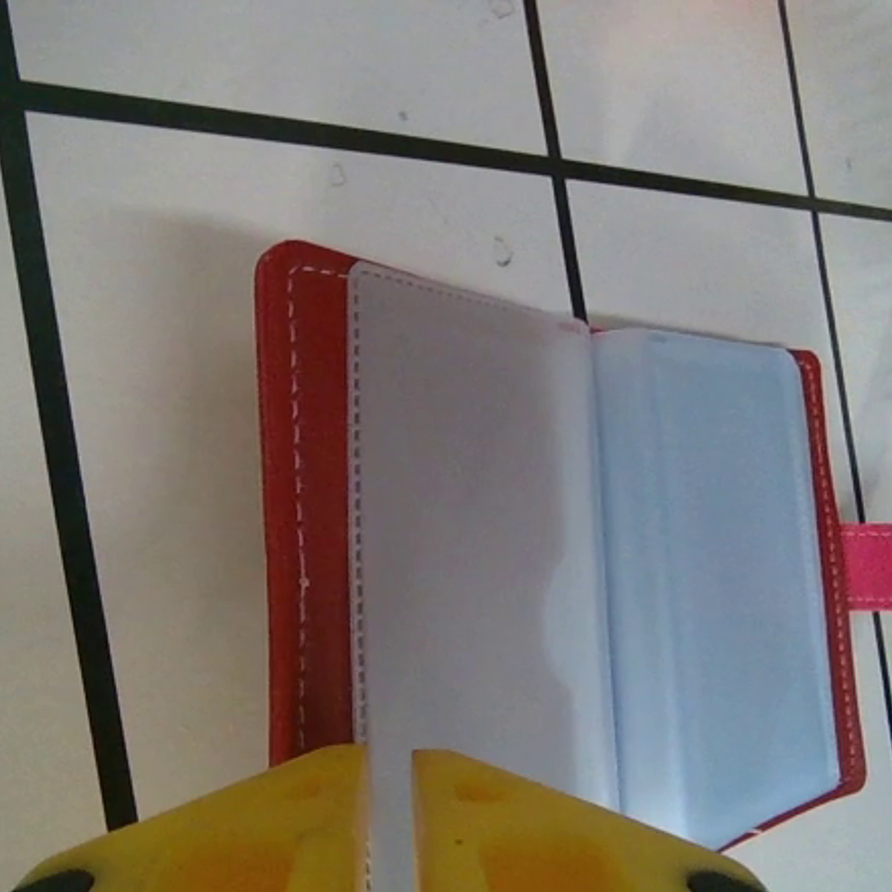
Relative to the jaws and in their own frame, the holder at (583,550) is 3.4 cm to the right, 0.2 cm up and 5.1 cm forward.
